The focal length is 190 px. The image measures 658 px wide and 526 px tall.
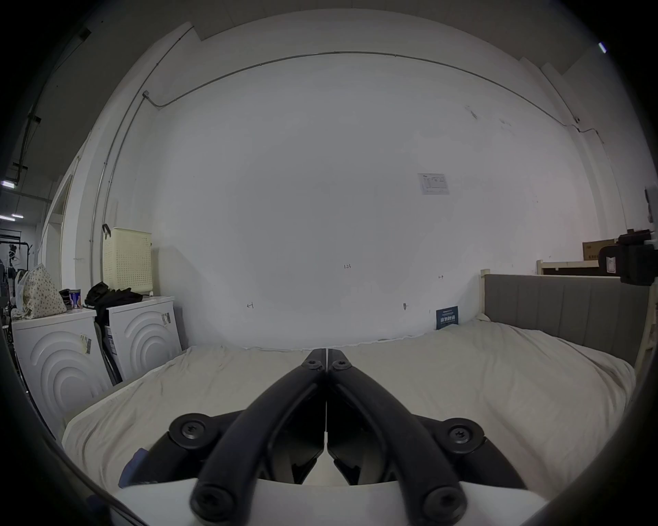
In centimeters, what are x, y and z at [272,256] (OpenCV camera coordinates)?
(-34.7, -4.7, 116.2)

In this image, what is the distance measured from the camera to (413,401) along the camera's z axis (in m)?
0.478

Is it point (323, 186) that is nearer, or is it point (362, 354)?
point (362, 354)

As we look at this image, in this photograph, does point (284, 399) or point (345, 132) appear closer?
point (284, 399)

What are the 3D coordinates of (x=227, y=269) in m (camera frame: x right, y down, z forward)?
(-0.670, 0.035, 1.172)

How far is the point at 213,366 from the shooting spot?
0.771 m

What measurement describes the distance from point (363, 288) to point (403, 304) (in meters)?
0.276

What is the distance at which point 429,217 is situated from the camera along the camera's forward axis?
3.758 ft

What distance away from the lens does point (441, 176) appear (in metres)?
1.150

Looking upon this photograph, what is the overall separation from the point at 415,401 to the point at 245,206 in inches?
53.19

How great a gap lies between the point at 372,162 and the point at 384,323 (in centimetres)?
104.5

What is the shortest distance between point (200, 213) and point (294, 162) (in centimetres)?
76.4

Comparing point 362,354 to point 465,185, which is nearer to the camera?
point 362,354

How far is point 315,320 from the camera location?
1141 millimetres

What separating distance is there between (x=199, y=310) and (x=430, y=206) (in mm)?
1750

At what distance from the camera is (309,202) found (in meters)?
1.162

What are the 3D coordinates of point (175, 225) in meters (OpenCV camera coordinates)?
(-1.195, -0.300, 1.199)

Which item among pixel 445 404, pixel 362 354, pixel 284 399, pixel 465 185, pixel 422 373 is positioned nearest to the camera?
pixel 284 399

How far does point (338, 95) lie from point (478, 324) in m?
1.951

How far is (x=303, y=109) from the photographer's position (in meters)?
1.185

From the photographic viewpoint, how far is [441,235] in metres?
1.140

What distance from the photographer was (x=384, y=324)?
1132mm

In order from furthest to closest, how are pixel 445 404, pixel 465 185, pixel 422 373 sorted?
1. pixel 465 185
2. pixel 422 373
3. pixel 445 404
